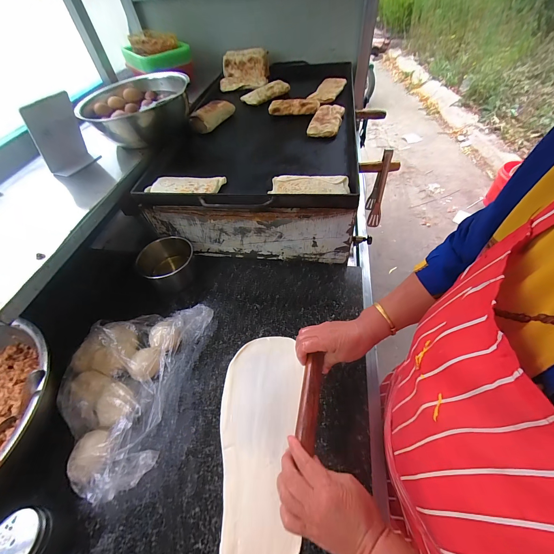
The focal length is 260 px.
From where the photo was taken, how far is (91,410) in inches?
17.90

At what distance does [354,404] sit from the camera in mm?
467

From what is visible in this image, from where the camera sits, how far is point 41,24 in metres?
0.793

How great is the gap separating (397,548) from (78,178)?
0.889m

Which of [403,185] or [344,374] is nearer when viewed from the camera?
[344,374]

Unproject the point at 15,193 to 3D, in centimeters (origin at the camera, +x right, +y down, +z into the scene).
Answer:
(-60.3, -19.2, 60.9)

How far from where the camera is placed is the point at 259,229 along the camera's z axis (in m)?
0.619

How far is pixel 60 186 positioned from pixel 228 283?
47.6 cm

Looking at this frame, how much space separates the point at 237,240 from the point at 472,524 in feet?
1.942

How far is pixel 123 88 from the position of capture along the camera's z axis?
28.05 inches

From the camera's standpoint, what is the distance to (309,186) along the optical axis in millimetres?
554

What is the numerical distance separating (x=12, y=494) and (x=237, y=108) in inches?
39.81

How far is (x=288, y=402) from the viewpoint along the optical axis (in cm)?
47.6

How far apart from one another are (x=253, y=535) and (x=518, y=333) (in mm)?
417

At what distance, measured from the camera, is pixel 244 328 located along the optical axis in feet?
1.898

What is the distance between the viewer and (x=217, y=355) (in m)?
0.542

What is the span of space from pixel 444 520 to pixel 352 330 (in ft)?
0.809

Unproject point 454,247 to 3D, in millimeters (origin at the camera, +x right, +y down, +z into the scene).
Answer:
(245, -41, 364)

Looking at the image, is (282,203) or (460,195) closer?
(282,203)

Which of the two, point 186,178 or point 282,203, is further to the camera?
point 186,178

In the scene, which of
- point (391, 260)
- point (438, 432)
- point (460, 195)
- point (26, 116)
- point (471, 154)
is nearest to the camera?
point (438, 432)

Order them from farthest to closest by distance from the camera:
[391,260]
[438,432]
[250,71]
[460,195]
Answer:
1. [460,195]
2. [391,260]
3. [250,71]
4. [438,432]

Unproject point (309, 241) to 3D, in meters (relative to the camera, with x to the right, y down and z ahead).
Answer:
(0.078, -0.083, 0.628)
